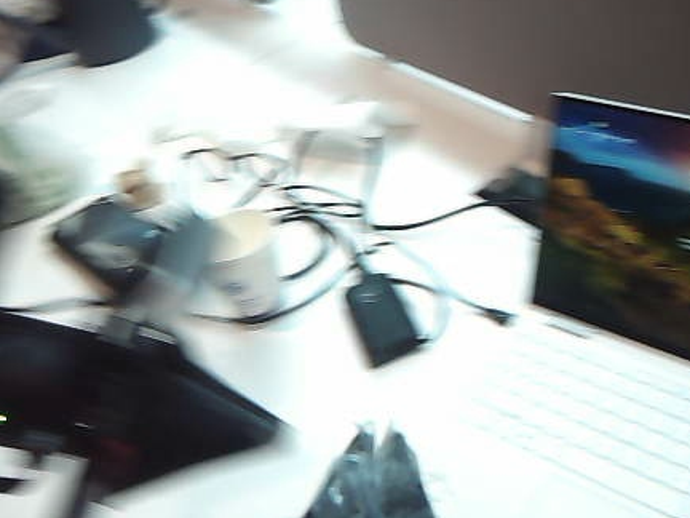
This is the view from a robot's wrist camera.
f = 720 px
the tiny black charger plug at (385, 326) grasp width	4.7 centimetres
